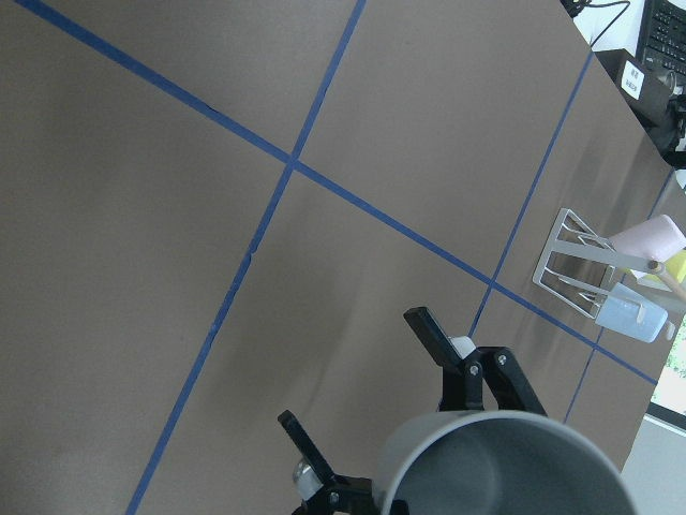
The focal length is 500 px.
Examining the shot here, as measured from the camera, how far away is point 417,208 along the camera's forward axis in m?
0.628

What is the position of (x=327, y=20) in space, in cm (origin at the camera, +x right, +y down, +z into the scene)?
(-1.6, -23.9, 49.8)

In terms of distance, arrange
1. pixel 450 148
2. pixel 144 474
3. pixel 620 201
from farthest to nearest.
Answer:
pixel 620 201 → pixel 450 148 → pixel 144 474

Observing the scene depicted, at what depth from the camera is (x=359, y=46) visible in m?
0.526

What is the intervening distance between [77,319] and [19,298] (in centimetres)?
4.6

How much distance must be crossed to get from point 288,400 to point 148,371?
169 mm

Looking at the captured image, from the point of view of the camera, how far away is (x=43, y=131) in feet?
1.240

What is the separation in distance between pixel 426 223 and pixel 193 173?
0.309m

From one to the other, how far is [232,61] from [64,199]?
187 millimetres

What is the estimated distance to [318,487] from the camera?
0.831ft

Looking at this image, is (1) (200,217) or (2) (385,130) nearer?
(1) (200,217)

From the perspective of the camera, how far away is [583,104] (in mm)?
794

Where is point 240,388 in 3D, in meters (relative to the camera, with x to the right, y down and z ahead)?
(-0.109, 0.136, 0.530)

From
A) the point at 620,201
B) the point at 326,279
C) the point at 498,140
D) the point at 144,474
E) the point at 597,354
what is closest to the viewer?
the point at 144,474

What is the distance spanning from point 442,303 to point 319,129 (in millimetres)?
308

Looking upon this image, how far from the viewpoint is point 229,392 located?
1.714 ft

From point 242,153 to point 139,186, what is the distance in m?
0.100

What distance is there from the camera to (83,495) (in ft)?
1.488

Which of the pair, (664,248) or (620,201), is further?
(620,201)

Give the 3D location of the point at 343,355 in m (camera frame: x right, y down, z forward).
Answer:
(0.000, 0.115, 0.605)

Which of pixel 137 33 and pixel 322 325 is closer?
pixel 137 33

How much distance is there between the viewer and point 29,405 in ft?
1.351

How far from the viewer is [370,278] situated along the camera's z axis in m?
0.605
